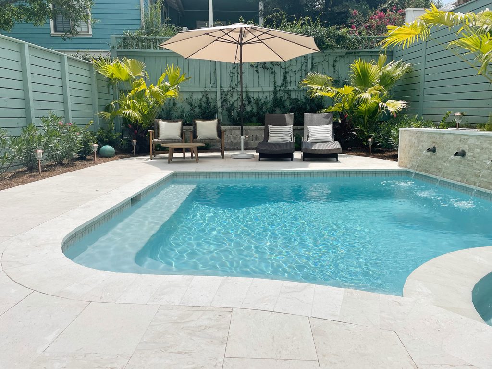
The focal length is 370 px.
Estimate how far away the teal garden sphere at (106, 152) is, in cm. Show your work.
Opposite edges: (98, 152), (115, 152)
Real size: about 38.0 cm
Size in pixels = 115 - 98 = 17 px
Distance from the camera = focal length * real size / size in pixels = 370 * 38.0 / 17 = 827.1 cm
